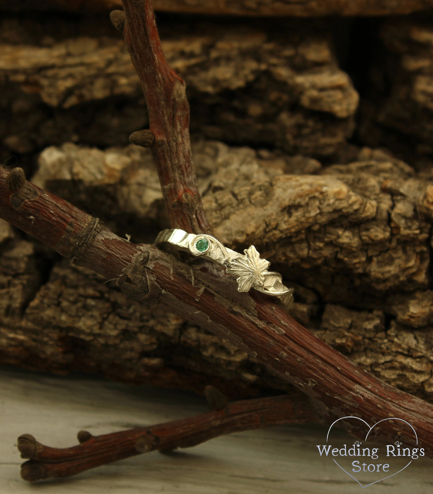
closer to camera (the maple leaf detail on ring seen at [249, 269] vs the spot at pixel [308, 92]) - the maple leaf detail on ring seen at [249, 269]
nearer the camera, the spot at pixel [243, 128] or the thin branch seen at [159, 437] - the thin branch seen at [159, 437]
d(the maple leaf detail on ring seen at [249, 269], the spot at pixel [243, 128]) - 4.7cm
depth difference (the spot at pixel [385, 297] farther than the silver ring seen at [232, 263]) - 2.2cm
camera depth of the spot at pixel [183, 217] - 10.2cm
